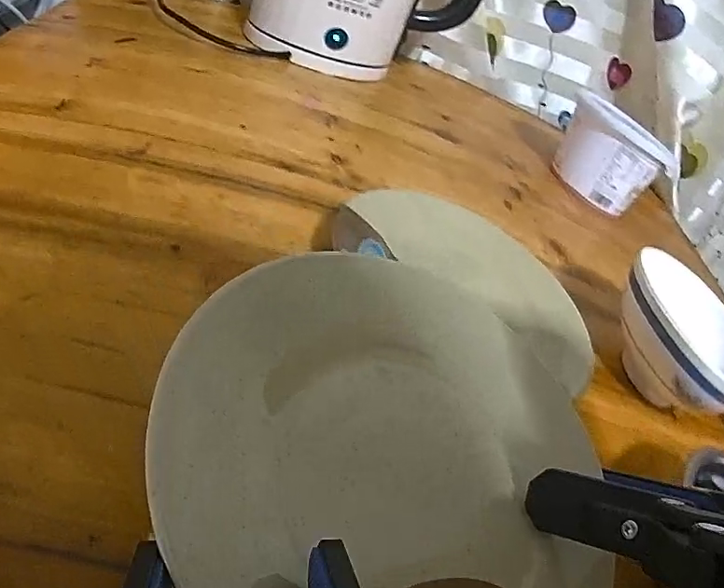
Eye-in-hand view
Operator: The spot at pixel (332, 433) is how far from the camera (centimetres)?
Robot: 15.3 cm
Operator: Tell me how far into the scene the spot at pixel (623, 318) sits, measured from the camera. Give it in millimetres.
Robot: 317 mm
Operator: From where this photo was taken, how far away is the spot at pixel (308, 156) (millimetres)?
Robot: 357 mm
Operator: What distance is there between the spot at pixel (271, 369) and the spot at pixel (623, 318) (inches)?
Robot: 9.7 in
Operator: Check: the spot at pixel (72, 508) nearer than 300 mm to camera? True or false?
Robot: true
